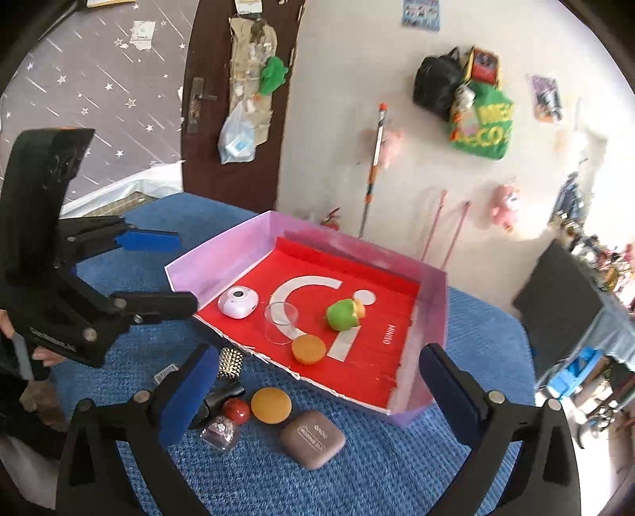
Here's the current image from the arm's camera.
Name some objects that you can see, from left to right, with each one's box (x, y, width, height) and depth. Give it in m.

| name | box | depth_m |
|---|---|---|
| pink cardboard box | [165, 211, 283, 214] | 0.335 |
| black plastic object | [189, 381, 56, 49] | 0.191 |
| gold studded cylinder | [217, 347, 26, 34] | 0.225 |
| white oval device | [218, 286, 41, 34] | 0.282 |
| red ball | [221, 398, 30, 27] | 0.183 |
| orange round disc | [251, 387, 41, 37] | 0.197 |
| green toy figure | [259, 56, 30, 40] | 0.897 |
| clear plastic cup | [265, 302, 33, 43] | 0.304 |
| brown square case | [280, 411, 66, 59] | 0.174 |
| orange round disc | [292, 335, 34, 30] | 0.253 |
| green toy figure | [326, 299, 40, 32] | 0.281 |
| green tote bag | [450, 81, 64, 79] | 0.688 |

